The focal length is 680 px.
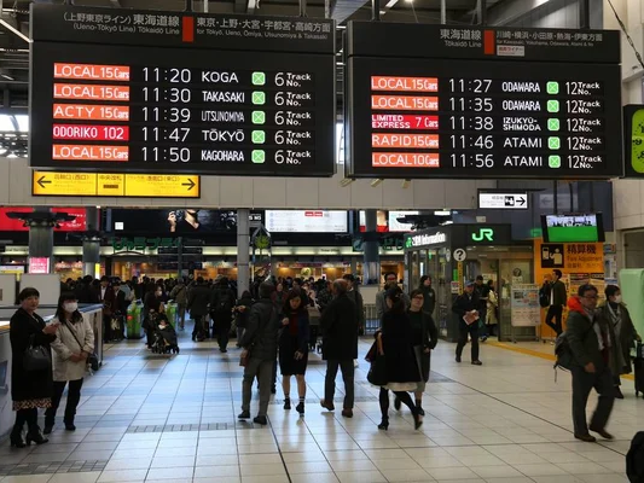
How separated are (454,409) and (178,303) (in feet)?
46.6

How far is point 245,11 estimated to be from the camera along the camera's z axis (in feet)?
49.4

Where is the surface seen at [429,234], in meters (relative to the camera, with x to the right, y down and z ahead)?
(2.89, -0.18, 18.29)

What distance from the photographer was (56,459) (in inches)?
240

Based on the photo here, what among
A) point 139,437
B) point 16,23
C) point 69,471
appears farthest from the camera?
point 16,23

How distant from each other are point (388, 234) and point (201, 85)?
87.4 ft

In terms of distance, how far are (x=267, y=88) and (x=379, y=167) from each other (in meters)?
1.21

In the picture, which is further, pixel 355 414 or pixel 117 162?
pixel 355 414

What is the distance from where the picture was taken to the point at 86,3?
1381 cm

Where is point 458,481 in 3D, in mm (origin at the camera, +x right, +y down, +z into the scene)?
(1083, 1903, 5401)

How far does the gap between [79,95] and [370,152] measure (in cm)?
254

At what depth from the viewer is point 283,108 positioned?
6028 millimetres

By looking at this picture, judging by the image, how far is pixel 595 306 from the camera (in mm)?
7009

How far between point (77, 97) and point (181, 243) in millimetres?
28517

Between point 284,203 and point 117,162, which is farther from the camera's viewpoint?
point 284,203

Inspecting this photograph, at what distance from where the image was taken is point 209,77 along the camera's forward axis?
590 centimetres

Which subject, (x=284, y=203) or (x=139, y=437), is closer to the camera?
(x=139, y=437)

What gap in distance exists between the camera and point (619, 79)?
648cm

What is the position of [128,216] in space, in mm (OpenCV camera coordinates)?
(-10090, -1293, 35540)

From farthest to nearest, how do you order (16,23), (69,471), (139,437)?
(16,23)
(139,437)
(69,471)

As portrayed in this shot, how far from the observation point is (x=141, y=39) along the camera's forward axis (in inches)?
227

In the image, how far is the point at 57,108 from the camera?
576 centimetres

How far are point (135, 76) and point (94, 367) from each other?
416cm
